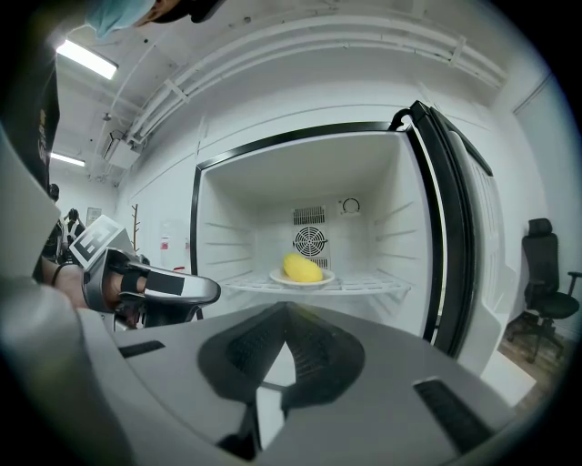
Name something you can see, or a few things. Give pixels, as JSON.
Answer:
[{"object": "corn", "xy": [301, 268]}]

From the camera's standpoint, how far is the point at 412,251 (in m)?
0.16

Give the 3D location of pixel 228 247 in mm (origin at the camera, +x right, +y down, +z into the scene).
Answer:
(-136, 33, 305)

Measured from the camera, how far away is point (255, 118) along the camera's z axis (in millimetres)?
1046

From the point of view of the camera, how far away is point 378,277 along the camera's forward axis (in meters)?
0.25

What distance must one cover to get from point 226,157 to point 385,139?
0.27 meters

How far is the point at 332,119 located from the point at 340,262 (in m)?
1.09

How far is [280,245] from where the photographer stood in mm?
399

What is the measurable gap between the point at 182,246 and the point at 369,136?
1345 mm

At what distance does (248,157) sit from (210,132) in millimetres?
1598

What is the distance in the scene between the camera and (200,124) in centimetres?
126.9

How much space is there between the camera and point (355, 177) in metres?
0.27

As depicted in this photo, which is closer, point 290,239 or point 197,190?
point 197,190

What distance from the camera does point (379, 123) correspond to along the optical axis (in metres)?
0.15

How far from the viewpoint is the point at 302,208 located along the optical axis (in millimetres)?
388

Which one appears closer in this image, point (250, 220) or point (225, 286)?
point (225, 286)

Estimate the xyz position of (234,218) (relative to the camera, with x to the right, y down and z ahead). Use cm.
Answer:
(-13.3, -3.5, 33.0)

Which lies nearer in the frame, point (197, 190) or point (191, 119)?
point (197, 190)
